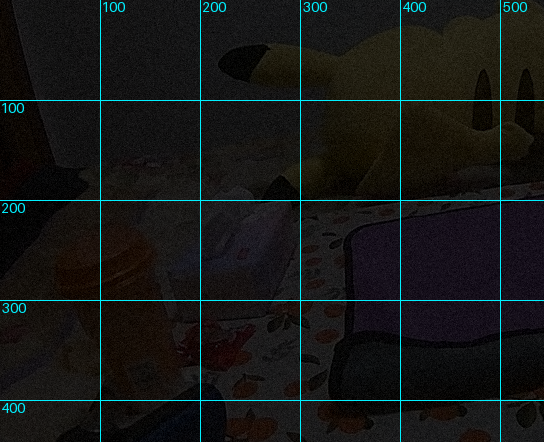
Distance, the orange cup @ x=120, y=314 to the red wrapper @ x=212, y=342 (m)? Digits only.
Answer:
0.115
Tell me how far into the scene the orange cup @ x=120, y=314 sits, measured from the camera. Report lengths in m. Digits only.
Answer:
0.437
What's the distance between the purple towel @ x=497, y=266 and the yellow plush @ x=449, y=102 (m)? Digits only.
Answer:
0.315
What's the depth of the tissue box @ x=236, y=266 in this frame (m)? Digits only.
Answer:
0.562
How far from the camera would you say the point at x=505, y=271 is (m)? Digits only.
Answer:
0.530
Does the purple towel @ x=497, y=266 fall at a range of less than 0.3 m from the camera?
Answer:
No.
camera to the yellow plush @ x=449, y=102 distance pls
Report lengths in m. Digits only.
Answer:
0.778
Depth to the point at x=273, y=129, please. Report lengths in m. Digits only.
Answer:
2.010
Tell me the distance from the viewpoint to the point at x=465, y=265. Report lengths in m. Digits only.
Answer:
0.559
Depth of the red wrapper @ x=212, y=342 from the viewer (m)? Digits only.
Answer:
0.526
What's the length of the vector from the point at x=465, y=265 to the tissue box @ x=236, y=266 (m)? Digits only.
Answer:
0.221
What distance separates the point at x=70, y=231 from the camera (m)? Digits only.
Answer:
0.907
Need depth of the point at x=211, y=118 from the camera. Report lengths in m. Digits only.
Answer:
2.037
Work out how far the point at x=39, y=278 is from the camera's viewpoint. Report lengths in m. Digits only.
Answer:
0.777
